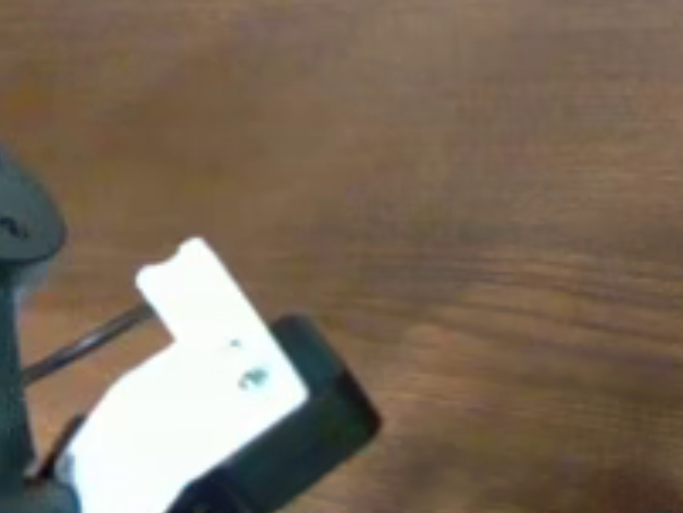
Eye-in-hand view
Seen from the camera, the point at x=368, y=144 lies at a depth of 493 millimeters.
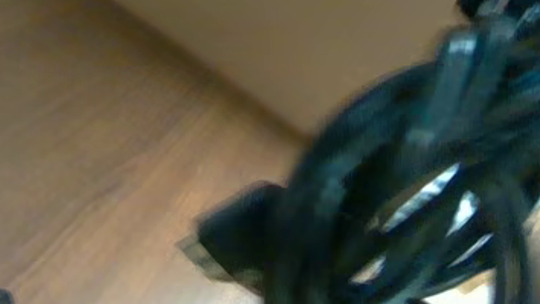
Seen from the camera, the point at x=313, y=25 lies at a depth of 878 millimeters.
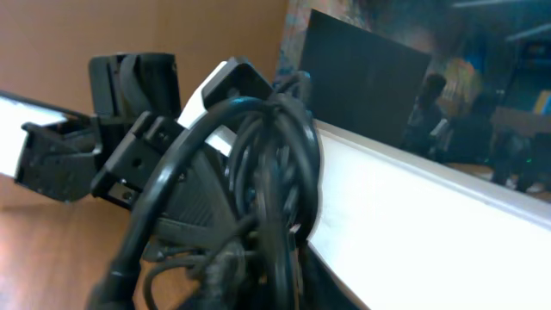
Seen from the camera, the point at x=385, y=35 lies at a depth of 1278 millimeters.
